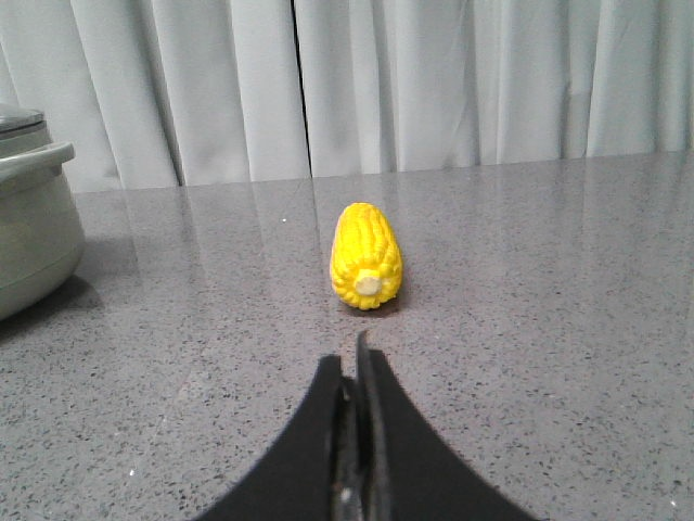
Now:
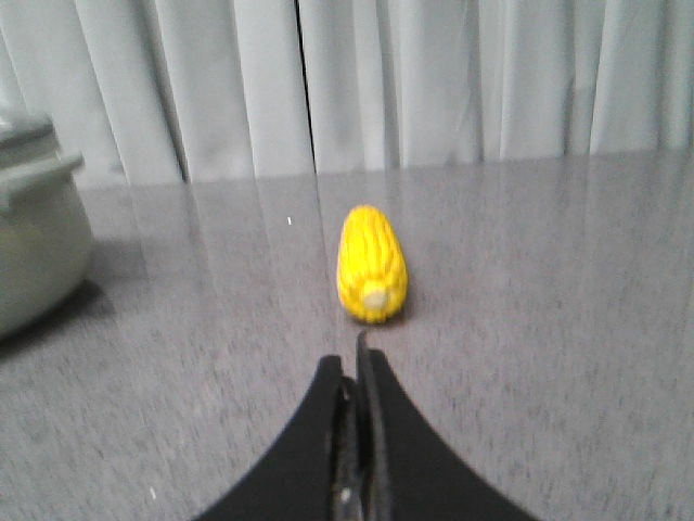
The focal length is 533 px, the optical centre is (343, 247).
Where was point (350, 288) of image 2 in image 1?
[344, 275]
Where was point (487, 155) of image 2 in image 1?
[484, 158]
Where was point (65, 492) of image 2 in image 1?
[40, 474]
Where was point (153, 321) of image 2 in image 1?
[141, 312]
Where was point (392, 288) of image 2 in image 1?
[386, 275]
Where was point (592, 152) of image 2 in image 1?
[589, 155]
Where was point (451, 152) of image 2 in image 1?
[448, 155]
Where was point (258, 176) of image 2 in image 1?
[254, 179]
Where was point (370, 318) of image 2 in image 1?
[363, 304]
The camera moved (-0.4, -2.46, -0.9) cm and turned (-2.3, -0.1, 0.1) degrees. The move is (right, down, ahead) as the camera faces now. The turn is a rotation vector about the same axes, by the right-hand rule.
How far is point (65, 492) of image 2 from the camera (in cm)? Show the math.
Same point in image 1: (40, 474)
Lens distortion: small
Corrected for the turn = (40, 474) rotated by (2.3, 0.1, -0.1) degrees = (46, 449)
Disparity in y = 449 - 492 = -43 px
Pixels from centre = 449 - 247 = 202 px
Depth = (focal length * move down - pixels from centre * move ahead) / disparity = (533 * (-2.46) - 202 * (-0.9)) / (-43) = (-1311.18 - (-181.8)) / (-43) = -1129.38 / (-43) = 26.3 cm
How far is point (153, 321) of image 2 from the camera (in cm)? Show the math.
Same point in image 1: (141, 312)
Lens distortion: small
Corrected for the turn = (141, 312) rotated by (2.3, 0.1, -0.1) degrees = (143, 291)
Disparity in y = 291 - 321 = -30 px
Pixels from centre = 291 - 247 = 44 px
Depth = (focal length * move down - pixels from centre * move ahead) / disparity = (533 * (-2.46) - 44 * (-0.9)) / (-30) = (-1311.18 - (-39.6)) / (-30) = -1271.58 / (-30) = 42.4 cm
